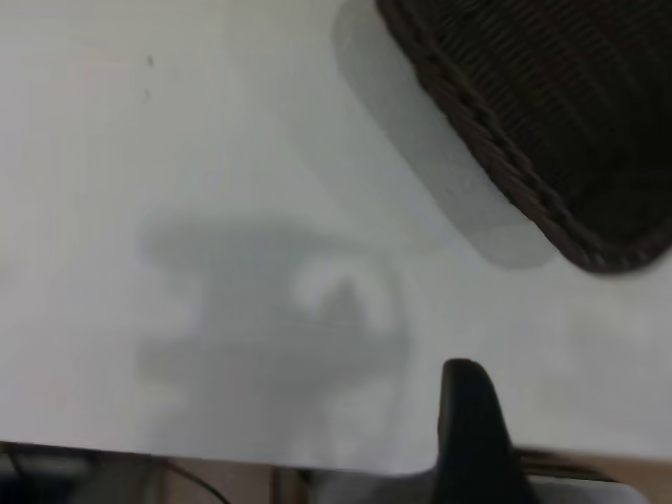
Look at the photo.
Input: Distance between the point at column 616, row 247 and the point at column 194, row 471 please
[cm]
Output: Roughly 27.1 centimetres
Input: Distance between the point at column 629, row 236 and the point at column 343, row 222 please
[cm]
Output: Roughly 16.1 centimetres
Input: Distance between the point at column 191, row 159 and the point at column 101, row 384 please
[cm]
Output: Roughly 14.2 centimetres
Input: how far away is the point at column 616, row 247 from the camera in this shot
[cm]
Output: Roughly 30.6 centimetres
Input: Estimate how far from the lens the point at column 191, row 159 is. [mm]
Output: Roughly 386 millimetres
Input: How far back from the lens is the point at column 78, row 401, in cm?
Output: Roughly 37.5 centimetres
